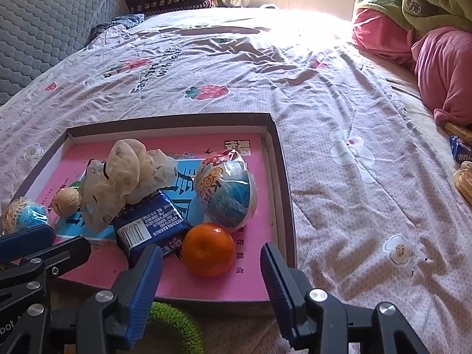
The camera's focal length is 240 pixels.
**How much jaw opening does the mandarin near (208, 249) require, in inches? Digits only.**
1.5

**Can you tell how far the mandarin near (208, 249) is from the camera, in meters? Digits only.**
0.160

